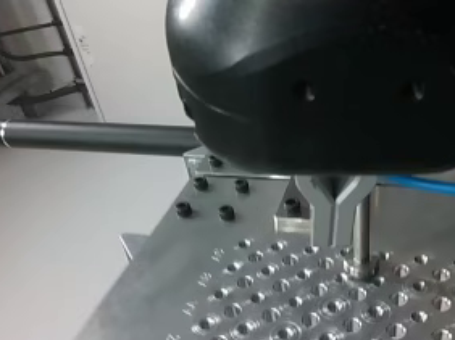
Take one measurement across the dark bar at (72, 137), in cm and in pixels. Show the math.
True size ≈ 2.6 cm
Opposite edges: (72, 148), (73, 122)
Apparent size = √((73 - 72)² + (148 - 122)²) = 26 px
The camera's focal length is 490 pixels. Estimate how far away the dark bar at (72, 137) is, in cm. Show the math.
Depth = focal length × true size / apparent size = 490 × 2.6 / 26 = 49.0 cm
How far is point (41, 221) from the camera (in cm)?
153.4
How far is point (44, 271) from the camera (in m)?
1.353
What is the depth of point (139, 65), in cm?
170.3
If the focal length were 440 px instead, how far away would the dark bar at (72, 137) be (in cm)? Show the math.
Depth = focal length × true size / apparent size = 440 × 2.6 / 26 = 44.0 cm
